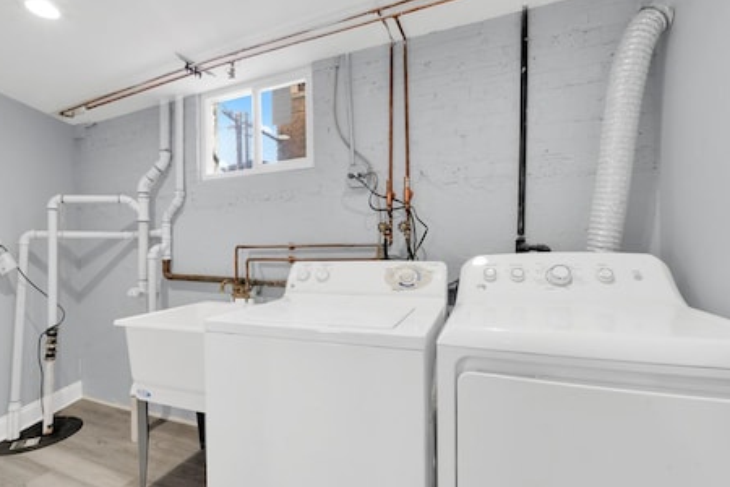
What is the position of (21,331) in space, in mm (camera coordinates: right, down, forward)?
(-2418, 620, 2026)

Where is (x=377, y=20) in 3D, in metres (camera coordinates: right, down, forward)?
(0.03, -1.09, 1.79)

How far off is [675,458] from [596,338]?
0.87ft

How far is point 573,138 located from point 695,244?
2.14 feet

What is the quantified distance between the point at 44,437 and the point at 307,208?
2373 millimetres

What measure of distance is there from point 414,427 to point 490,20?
193cm

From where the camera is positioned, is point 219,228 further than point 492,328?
Yes

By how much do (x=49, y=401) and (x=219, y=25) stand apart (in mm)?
2641

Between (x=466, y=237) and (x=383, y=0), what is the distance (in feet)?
3.95

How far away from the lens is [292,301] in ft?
5.12

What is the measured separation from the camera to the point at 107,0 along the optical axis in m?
1.50

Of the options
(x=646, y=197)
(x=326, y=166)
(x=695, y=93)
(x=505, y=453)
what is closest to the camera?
(x=505, y=453)

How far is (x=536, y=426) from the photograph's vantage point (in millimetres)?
838

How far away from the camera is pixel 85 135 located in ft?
8.71

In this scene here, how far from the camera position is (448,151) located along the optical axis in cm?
192

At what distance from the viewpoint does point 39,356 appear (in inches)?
88.2

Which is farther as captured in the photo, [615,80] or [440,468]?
[615,80]

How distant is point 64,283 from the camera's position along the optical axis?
251 centimetres

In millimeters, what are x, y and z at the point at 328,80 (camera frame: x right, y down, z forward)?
(-255, -966, 2116)

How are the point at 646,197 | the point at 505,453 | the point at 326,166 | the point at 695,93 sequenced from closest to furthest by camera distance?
the point at 505,453
the point at 695,93
the point at 646,197
the point at 326,166

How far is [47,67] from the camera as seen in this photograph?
75.3 inches

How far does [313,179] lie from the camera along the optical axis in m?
2.11
